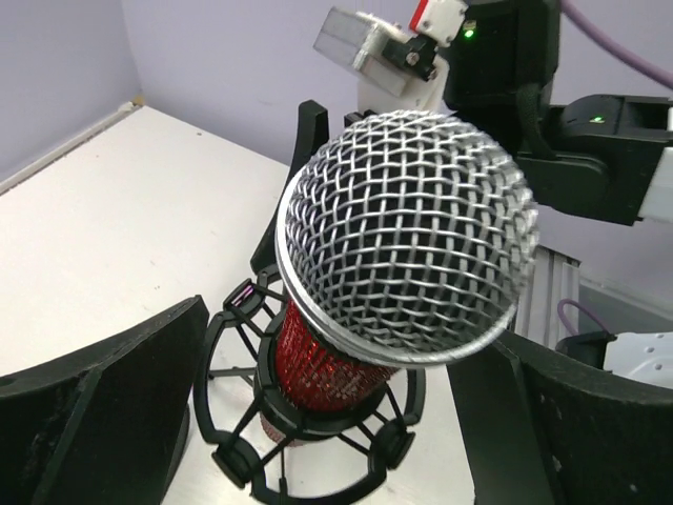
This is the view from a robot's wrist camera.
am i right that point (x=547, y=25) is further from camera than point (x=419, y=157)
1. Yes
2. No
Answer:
1. Yes
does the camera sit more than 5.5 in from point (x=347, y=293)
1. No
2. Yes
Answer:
1. No
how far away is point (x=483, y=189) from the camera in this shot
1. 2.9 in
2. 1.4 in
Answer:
1. 2.9 in
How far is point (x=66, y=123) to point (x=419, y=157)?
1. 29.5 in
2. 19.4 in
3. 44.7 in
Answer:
1. 29.5 in
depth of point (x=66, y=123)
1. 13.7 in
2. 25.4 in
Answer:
2. 25.4 in
